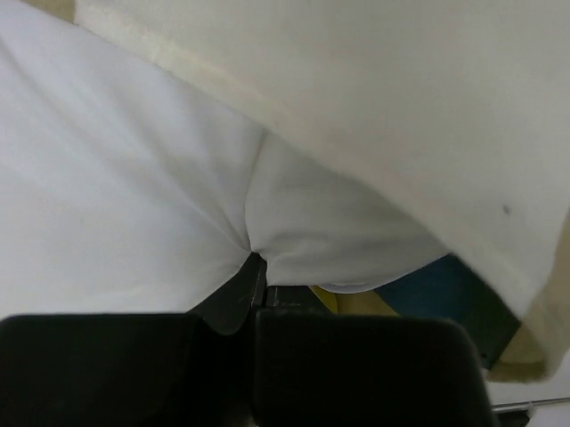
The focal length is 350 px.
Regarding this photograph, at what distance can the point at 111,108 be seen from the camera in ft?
0.583

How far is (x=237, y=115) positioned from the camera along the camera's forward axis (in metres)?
0.170

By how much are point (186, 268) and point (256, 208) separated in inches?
3.26

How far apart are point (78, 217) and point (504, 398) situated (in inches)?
19.88

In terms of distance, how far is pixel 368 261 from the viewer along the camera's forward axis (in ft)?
0.569

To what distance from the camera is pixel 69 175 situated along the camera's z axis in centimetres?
19.8

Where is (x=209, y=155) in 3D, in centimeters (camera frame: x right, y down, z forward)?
(-3.9, -3.2, 18.1)

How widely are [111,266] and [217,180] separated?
104mm

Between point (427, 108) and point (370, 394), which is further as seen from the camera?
point (427, 108)

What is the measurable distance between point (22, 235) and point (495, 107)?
0.291 metres

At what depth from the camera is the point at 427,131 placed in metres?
0.193

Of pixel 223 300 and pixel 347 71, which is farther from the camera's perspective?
pixel 347 71

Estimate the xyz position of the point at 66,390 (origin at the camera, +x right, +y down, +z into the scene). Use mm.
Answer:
(-19, 15, 30)

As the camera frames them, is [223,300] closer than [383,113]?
Yes

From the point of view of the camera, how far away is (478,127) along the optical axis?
201 mm

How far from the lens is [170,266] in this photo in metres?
0.229

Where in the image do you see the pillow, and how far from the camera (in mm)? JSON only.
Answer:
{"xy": [134, 196], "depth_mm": 204}

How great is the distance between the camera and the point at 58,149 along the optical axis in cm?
19.1
